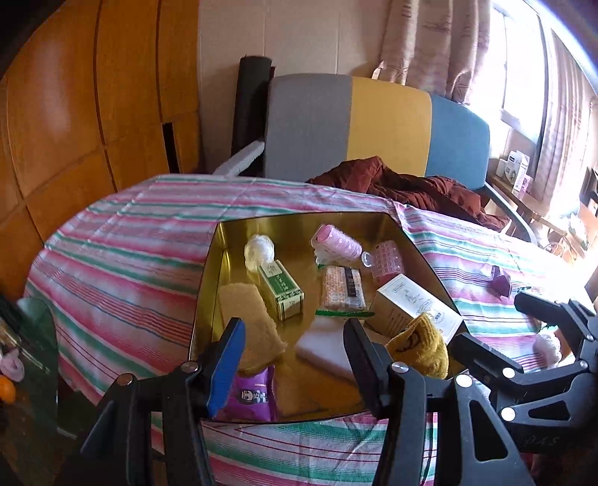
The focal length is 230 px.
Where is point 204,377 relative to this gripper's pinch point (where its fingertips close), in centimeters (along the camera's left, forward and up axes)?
(3.2, -5.9, -0.7)

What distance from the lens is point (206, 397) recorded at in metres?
0.064

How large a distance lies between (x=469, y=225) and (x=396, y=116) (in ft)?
2.088

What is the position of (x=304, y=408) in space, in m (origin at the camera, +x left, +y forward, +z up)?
(-0.010, 0.187, -0.140)

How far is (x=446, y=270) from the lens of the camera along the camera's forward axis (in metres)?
0.329

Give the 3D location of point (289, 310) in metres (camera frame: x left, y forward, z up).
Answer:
(0.005, 0.255, -0.056)

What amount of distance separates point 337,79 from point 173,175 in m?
0.805

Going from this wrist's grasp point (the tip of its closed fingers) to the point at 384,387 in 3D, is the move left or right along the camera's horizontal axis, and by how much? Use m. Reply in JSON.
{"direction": "right", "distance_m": 0.033}

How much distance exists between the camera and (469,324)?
0.246 metres

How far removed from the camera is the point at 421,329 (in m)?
0.157

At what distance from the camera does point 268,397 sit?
17.0 cm

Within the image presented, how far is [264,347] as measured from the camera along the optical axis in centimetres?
19.2

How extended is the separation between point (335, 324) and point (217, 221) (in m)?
0.311

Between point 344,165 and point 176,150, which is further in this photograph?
point 176,150

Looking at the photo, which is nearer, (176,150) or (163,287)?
(163,287)

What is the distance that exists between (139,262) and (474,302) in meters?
0.561

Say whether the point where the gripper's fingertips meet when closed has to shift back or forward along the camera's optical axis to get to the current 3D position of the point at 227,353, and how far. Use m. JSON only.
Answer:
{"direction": "back", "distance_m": 0.041}

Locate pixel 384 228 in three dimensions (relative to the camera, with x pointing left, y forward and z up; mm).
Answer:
(-150, 357, 54)

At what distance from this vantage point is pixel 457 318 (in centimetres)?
19.3

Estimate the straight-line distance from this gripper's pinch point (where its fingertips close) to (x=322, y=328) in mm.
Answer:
107

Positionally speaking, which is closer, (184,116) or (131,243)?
(131,243)

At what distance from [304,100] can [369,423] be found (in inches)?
43.28

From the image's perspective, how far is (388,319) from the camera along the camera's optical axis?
223 mm

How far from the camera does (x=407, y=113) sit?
770mm

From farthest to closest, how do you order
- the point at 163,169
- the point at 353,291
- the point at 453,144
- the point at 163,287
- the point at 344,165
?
the point at 163,169 → the point at 453,144 → the point at 344,165 → the point at 163,287 → the point at 353,291

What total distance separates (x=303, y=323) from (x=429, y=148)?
1.011 meters

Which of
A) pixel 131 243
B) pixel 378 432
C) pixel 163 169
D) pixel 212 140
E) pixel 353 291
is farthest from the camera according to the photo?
pixel 212 140
